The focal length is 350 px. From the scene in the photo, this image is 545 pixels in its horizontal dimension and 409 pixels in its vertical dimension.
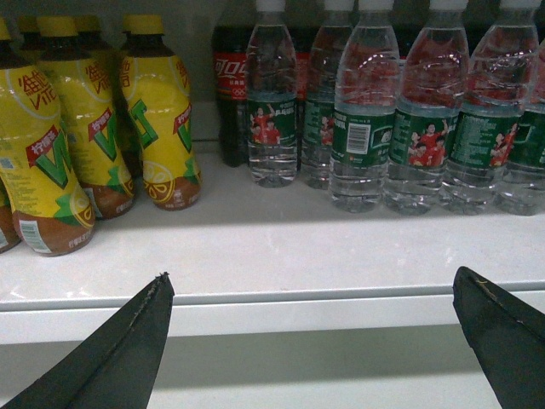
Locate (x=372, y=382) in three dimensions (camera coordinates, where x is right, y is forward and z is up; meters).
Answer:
(0.124, 0.470, -0.231)

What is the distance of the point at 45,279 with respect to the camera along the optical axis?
1.007 feet

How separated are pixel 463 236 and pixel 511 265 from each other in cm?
5.3

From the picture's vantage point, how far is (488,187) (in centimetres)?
37.8

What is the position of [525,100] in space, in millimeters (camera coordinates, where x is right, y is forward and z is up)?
(240, 338, 112)

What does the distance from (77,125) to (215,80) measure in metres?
0.194

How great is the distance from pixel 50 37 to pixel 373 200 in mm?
359

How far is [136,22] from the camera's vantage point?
324mm

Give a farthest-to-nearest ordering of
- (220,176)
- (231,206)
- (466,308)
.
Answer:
(220,176) > (231,206) > (466,308)

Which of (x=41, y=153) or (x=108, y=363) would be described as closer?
(x=108, y=363)

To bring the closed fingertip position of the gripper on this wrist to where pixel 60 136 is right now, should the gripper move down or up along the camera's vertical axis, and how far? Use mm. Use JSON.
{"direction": "up", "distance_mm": 90}

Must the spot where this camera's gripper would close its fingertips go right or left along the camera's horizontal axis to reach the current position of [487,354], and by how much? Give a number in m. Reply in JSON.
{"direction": "right", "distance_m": 0.043}

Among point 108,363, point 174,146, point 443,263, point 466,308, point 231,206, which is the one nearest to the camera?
point 108,363

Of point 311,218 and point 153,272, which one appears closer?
point 153,272

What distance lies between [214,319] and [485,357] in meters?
0.235

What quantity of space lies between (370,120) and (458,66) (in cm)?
9.2

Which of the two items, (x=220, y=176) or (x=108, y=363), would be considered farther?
(x=220, y=176)

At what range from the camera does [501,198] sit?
401 mm

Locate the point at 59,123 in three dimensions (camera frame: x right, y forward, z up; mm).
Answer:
(-193, 296, 78)

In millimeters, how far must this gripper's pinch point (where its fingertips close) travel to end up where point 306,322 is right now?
210

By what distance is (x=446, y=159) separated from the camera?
371 mm

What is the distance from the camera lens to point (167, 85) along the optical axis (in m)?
0.338

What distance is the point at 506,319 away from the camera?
0.080 m

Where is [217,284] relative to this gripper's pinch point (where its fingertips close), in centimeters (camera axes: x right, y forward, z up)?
(-6.5, 20.5, -4.0)

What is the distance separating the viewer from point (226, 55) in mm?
432

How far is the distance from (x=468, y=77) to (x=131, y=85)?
0.328m

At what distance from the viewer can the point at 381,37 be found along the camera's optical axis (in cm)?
32.9
